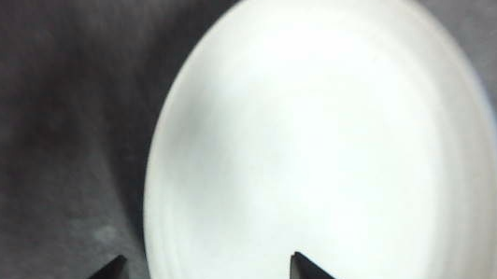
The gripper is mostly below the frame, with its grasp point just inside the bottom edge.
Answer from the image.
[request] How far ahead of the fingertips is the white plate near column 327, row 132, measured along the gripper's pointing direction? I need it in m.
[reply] 0.105 metres from the fingertips.
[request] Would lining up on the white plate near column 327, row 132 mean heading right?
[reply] Yes
